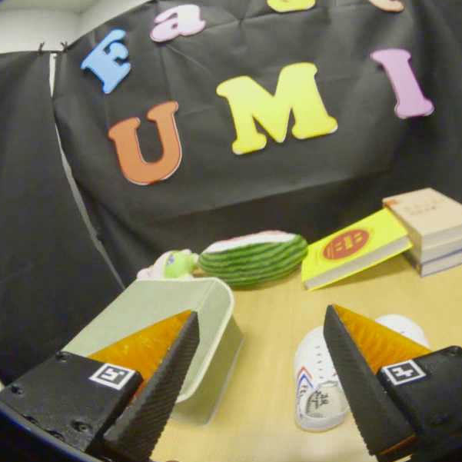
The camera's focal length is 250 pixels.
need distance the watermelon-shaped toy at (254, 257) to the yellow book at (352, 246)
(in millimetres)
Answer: 243 mm
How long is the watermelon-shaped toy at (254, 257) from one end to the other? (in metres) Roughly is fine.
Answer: 0.29 m
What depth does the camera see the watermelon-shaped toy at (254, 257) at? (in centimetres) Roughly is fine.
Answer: 60 cm
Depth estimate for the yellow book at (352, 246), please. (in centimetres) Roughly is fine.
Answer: 57 cm
